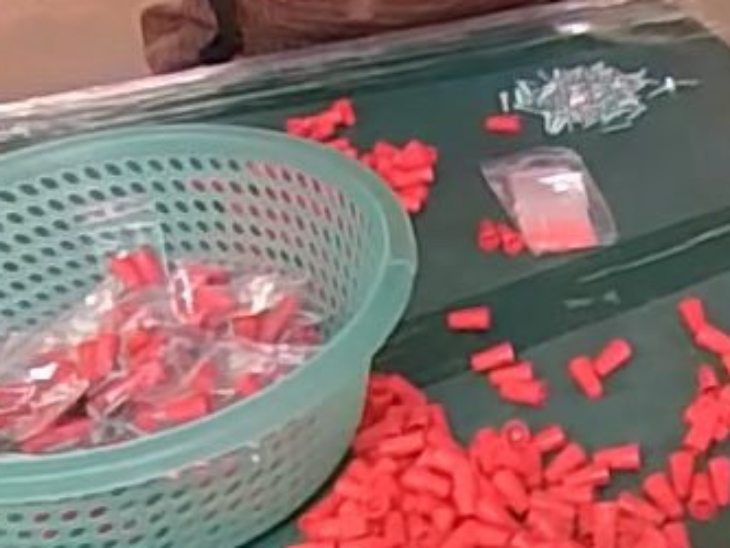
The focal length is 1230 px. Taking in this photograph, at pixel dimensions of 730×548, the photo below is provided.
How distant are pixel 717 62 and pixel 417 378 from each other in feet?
1.468

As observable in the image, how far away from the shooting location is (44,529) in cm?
52.6

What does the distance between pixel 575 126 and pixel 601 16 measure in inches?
9.03

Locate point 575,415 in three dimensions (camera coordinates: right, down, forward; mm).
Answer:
(108, 72, 624)

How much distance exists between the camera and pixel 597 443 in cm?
60.3

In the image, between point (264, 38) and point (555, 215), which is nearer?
point (555, 215)

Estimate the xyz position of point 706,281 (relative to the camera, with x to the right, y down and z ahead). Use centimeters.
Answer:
(20.1, 0.5, 70.4)

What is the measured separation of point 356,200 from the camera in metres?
0.655

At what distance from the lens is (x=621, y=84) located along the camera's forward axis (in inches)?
36.27

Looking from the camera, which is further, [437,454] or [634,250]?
[634,250]

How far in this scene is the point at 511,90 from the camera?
0.946m

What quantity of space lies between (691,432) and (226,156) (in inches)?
11.83

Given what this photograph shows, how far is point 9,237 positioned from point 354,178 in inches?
7.59

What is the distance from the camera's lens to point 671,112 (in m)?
0.894

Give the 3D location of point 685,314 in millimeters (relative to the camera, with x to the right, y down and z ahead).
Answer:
(178, 23, 667)

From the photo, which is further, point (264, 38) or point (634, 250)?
point (264, 38)

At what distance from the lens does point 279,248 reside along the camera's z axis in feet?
2.334

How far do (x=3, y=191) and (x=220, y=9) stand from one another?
19.76 inches

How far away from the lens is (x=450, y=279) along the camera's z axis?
74.5 centimetres

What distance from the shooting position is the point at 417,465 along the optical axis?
1.914ft

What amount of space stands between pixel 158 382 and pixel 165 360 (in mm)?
19

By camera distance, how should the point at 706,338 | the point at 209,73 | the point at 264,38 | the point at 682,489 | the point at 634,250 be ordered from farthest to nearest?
the point at 264,38 > the point at 209,73 > the point at 634,250 > the point at 706,338 > the point at 682,489

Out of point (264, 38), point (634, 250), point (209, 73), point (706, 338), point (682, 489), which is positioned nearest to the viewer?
point (682, 489)
